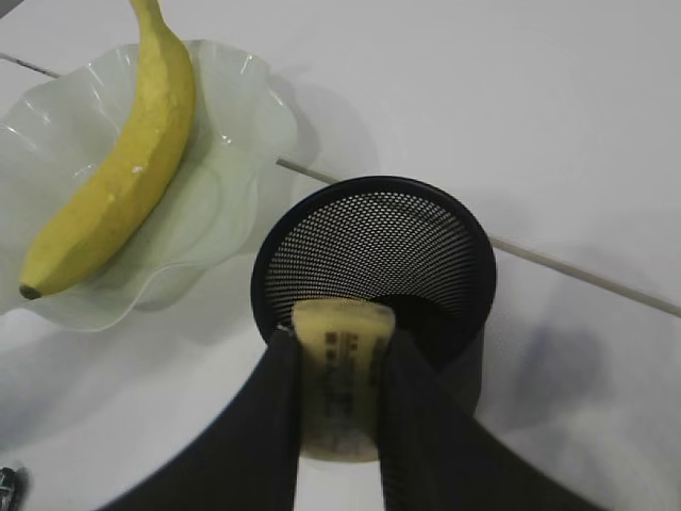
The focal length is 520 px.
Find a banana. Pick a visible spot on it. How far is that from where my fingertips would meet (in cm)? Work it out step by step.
Where the fingertips would meet: pixel (337, 344), depth ≈ 12.1 cm
Banana: pixel (112, 204), depth ≈ 31.4 cm
Ahead = object depth - fingertip depth = 31.4 - 12.1 = 19.3 cm
Right of the fingertips ≈ -13.6 cm
Down from the fingertips ≈ -4.3 cm
Total distance = sqrt(ahead^2 + right^2 + down^2) = sqrt(19.3^2 + (-13.6)^2 + (-4.3)^2) = 24.0 cm
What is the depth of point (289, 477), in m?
0.085
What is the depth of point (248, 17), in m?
0.465
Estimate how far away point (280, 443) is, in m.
0.075
